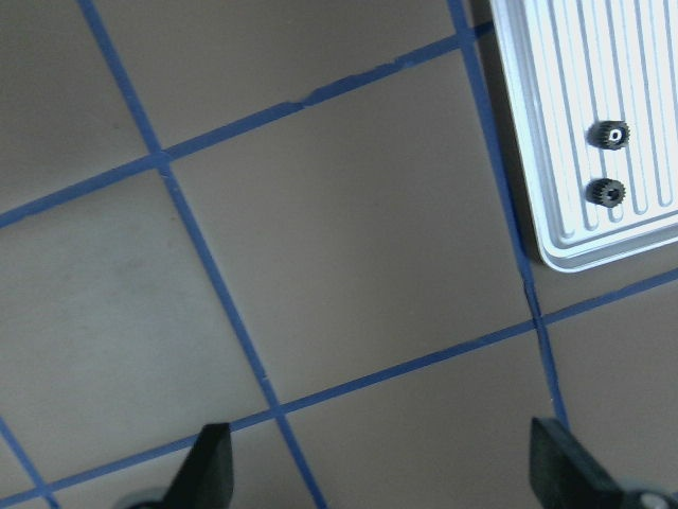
ribbed silver tray pixel = x=552, y=159
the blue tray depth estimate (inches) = blue tray not found
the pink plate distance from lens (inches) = no pink plate in view
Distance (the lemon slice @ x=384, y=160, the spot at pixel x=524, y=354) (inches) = lemon slice not found
